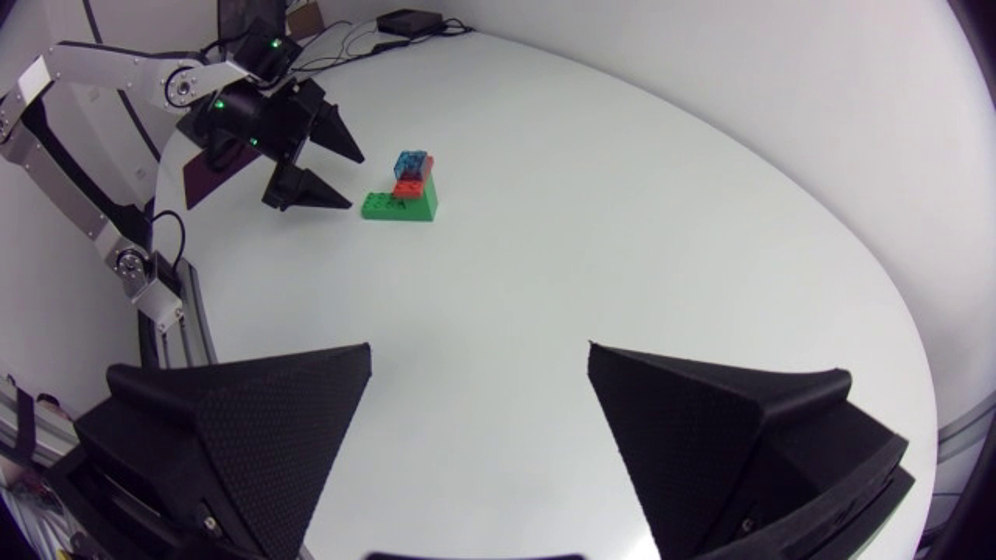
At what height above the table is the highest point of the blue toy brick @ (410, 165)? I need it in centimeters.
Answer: 7.9 cm
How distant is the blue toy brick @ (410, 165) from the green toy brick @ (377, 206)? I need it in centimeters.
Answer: 8.1 cm
